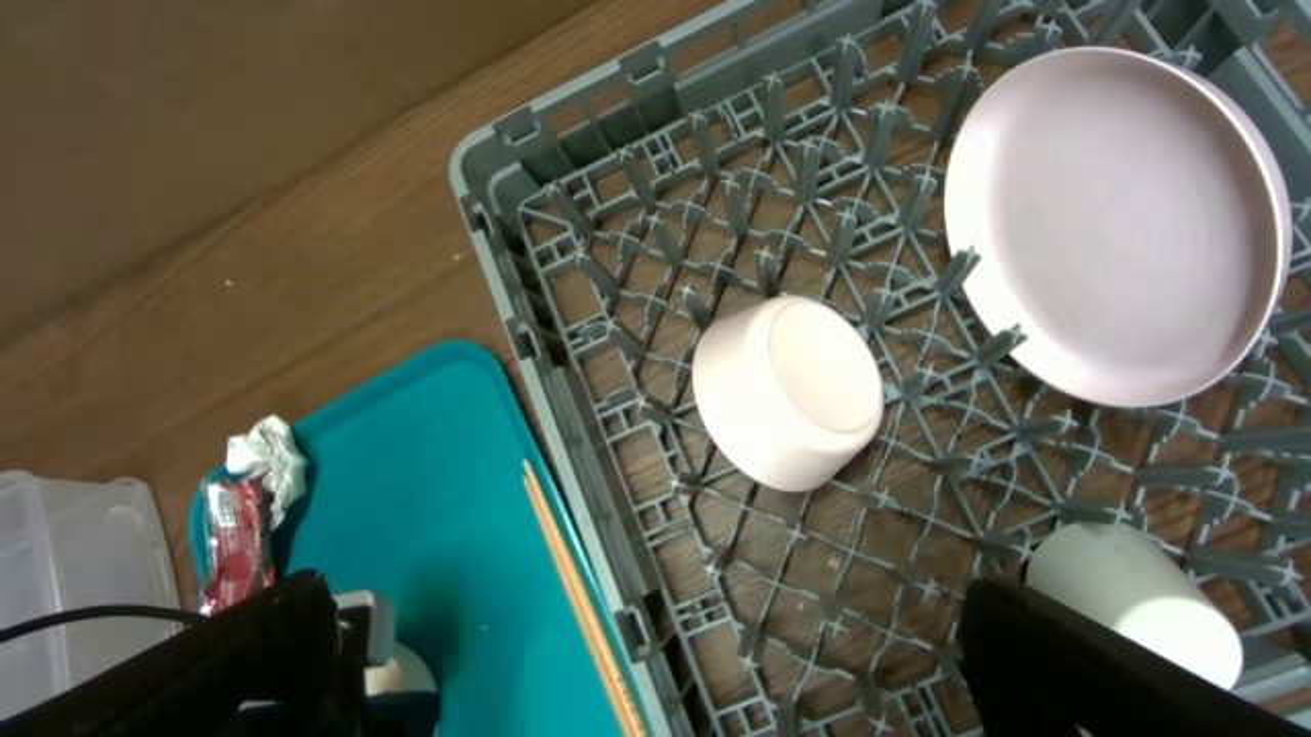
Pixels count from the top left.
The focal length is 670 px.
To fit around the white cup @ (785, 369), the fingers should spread 108 mm.
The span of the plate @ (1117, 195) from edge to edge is 172 mm.
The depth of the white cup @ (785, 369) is 363 mm.
